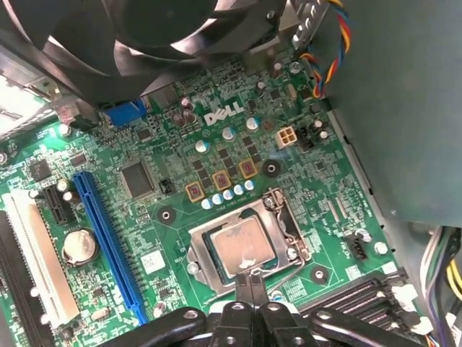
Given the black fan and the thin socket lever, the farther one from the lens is the thin socket lever.
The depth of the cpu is 17.9 cm.
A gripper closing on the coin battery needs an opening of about 2.3 cm.
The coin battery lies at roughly 17.8 cm from the camera.
